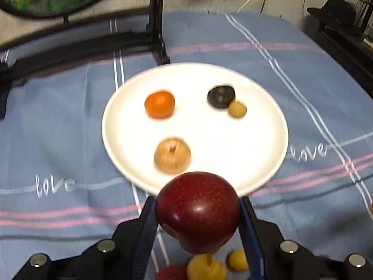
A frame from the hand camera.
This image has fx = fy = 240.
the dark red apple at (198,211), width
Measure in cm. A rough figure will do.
4 cm.
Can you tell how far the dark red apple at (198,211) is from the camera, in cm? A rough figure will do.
10 cm.
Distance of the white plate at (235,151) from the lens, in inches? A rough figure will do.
12 in.
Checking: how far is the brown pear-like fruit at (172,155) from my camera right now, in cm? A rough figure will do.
27 cm.
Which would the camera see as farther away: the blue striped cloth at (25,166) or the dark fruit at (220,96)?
The dark fruit.
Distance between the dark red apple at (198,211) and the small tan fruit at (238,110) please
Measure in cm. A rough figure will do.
26 cm.
